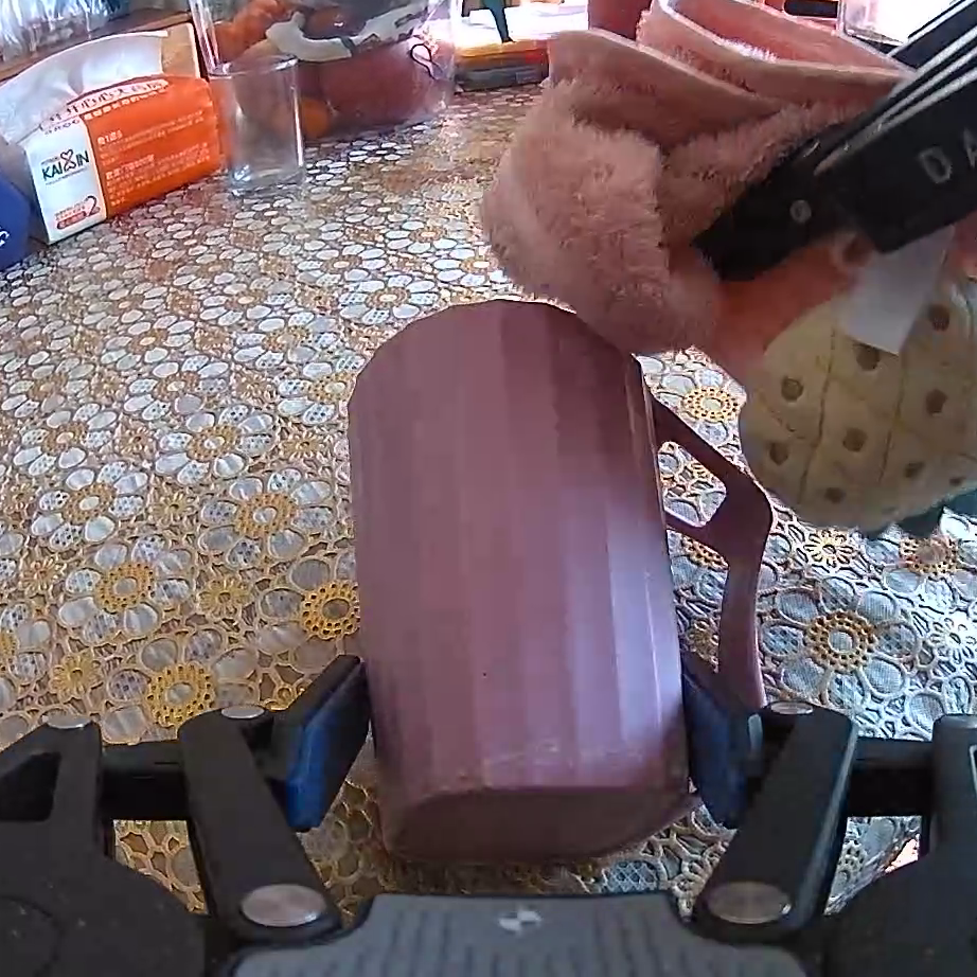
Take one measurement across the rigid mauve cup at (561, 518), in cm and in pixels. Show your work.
Real size ≈ 10.2 cm
Edge pixels: (555, 308), (571, 860)
Size in the image = √((571 − 555)² + (860 − 308)²) = 552 px
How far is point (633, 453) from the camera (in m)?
0.142
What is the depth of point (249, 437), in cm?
26.1
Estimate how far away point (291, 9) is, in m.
0.465
